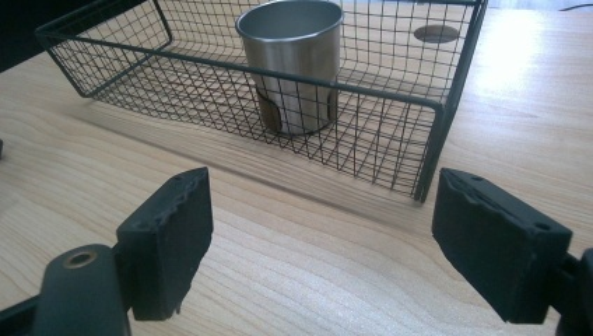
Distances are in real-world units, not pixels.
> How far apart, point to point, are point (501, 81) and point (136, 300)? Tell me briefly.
Approximately 32.6 centimetres.
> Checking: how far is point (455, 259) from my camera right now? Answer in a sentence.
It's 8.2 centimetres away.
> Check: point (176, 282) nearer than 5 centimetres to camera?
no
